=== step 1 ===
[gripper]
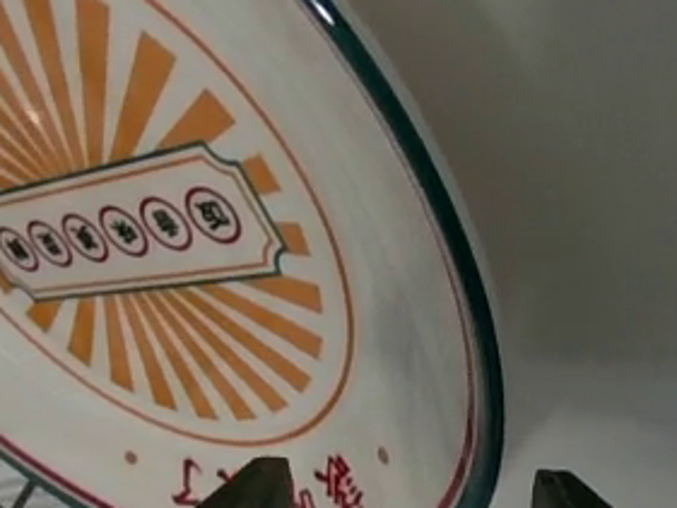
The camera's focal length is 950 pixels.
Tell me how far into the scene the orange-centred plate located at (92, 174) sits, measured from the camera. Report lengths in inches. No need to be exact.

8

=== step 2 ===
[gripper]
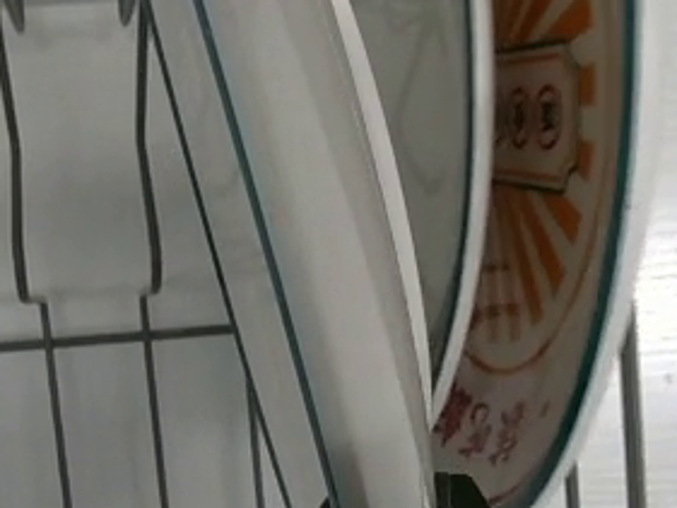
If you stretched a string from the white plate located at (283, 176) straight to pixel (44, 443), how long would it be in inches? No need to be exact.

10

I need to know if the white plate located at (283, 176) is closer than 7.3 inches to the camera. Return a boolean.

true

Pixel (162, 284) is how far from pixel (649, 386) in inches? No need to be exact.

7

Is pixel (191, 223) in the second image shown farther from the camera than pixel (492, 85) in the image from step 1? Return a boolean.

true

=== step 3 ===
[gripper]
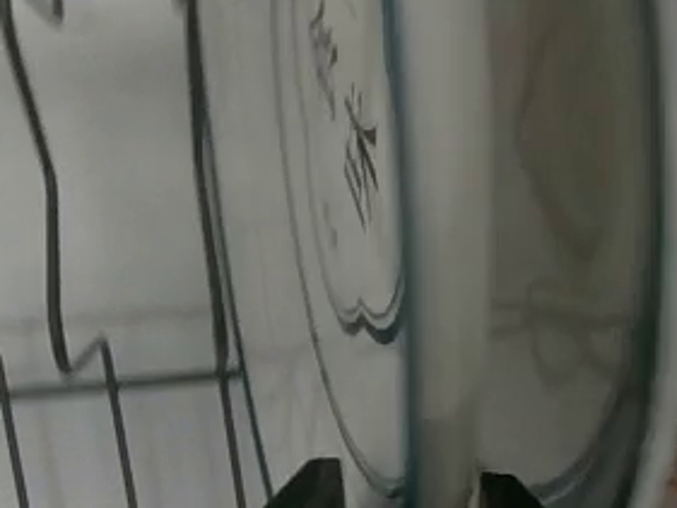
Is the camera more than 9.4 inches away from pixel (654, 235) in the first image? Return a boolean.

false

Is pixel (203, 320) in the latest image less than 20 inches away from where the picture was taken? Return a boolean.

true

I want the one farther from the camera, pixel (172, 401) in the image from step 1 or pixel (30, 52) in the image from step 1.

pixel (172, 401) in the image from step 1

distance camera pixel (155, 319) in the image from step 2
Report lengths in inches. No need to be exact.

13

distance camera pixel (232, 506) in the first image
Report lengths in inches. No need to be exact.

5

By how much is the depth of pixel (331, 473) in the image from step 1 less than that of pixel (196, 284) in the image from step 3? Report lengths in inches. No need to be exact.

3

